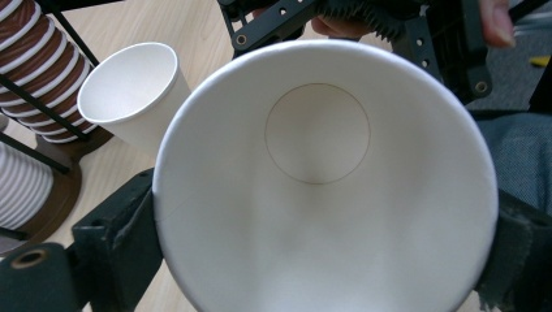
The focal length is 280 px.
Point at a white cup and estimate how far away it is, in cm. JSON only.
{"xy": [134, 90], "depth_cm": 22.9}
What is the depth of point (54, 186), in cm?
26.3
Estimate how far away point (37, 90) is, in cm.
23.6
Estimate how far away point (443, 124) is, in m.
0.063
